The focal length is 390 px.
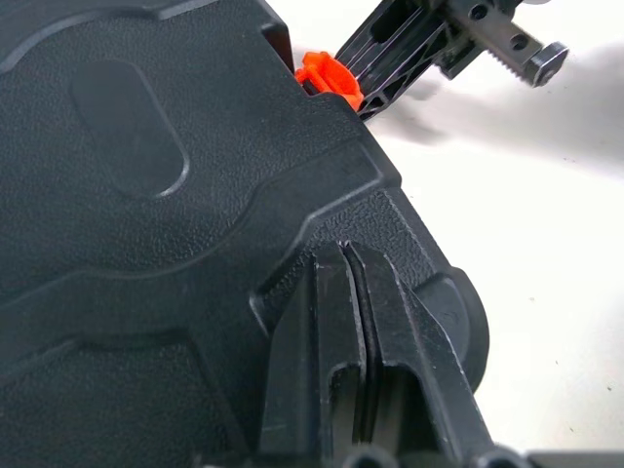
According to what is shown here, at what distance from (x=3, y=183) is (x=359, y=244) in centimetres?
9.9

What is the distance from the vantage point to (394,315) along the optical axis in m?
0.068

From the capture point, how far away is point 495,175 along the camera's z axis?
0.183 meters

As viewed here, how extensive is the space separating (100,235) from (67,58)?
0.212 ft

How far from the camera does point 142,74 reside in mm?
122

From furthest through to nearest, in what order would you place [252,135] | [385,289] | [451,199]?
1. [451,199]
2. [252,135]
3. [385,289]

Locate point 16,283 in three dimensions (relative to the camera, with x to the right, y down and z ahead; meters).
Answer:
(-0.076, 0.012, 0.097)

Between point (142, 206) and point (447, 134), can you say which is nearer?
point (142, 206)

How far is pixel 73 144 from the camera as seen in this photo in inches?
4.35

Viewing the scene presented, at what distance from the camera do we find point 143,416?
8.5cm

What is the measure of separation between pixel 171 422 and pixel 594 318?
0.533 feet

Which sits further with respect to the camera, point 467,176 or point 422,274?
point 467,176

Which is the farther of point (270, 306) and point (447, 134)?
point (447, 134)

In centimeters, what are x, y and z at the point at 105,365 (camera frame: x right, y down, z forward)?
(-4.9, 3.1, 9.0)

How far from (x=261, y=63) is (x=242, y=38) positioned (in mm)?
13

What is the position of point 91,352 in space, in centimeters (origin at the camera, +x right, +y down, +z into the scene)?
(-5.3, 2.8, 9.1)

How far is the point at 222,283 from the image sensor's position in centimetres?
9.8

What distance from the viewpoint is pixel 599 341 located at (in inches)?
5.96

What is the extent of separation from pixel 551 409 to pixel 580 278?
57mm

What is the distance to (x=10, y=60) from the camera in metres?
0.121

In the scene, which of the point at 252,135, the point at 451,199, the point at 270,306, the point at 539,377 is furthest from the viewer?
the point at 451,199

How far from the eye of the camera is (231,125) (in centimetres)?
11.8

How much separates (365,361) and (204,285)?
5.1 centimetres
